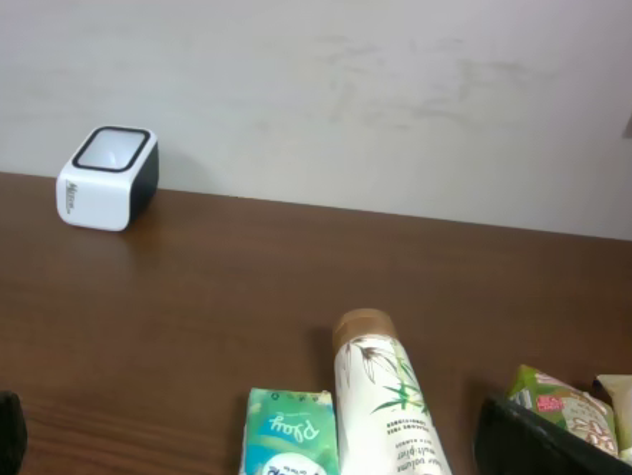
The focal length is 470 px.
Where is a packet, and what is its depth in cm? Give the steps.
Pixel: (288, 465)
Endpoints: (244, 447), (336, 447)
Size in pixels = 336 - 244 = 92 px
Physical size ≈ 5.0 cm
Distance = focal length × physical size / size in pixels = 470 × 5.0 / 92 = 25.5 cm
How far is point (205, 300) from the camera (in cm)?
42.8
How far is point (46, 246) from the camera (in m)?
0.50
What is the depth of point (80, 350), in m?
0.36
